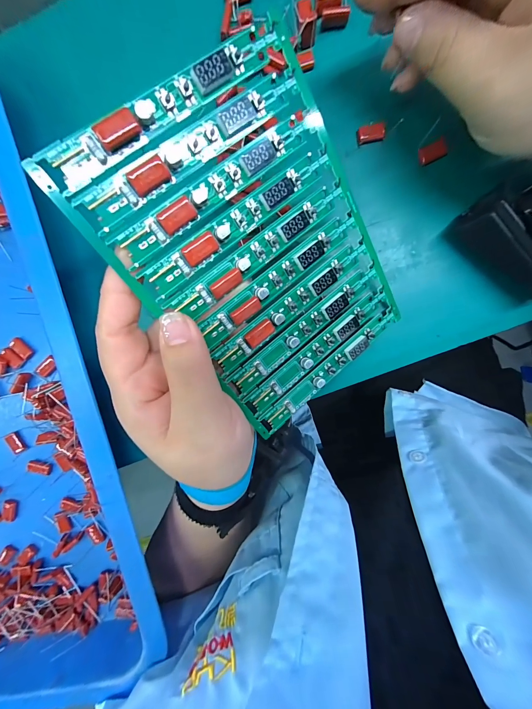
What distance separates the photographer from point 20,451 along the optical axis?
208 millimetres

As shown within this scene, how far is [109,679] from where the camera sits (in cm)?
19.9

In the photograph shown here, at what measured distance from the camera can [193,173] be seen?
0.123 meters

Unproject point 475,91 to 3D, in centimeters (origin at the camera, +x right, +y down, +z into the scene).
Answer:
(8.9, -11.1, 12.0)

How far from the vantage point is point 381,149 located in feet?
0.589

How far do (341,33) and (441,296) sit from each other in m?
0.173

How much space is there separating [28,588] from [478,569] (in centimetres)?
31.3

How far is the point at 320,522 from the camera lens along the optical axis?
173 mm

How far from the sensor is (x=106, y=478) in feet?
0.584

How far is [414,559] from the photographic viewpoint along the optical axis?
16.5cm

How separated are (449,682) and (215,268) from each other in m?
0.220

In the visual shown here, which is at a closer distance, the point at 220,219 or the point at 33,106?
the point at 220,219

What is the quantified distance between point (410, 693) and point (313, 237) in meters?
0.221

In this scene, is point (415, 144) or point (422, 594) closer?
point (422, 594)

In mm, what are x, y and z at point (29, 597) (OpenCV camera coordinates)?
(-184, 189, 220)

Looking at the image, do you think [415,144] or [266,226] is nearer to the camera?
[266,226]

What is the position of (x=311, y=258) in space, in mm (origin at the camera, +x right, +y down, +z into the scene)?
(24, -51, 149)

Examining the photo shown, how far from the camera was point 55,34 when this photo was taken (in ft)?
0.598

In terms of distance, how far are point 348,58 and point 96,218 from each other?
0.183 meters

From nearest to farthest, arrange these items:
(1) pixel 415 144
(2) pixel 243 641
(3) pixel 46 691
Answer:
(2) pixel 243 641 → (1) pixel 415 144 → (3) pixel 46 691

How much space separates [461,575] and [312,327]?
6.18 inches

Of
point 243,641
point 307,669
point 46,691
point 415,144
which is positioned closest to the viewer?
point 307,669

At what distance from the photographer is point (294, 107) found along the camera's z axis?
0.433 feet
